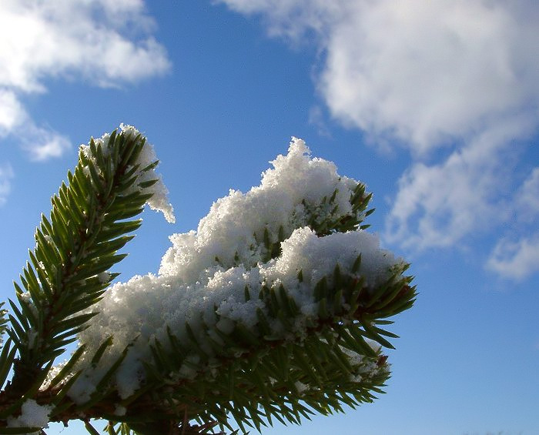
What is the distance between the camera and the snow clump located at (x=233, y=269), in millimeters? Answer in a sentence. The snow clump located at (x=233, y=269) sits about 263 mm away.
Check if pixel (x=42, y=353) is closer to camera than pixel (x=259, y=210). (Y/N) Y
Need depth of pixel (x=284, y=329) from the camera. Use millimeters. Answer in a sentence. Its depth is about 238 mm.
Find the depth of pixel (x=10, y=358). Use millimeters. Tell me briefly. 246 mm or so.
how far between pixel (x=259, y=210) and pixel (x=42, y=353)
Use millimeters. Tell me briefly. 100 mm
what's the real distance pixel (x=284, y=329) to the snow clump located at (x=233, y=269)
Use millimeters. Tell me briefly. approx 35 mm
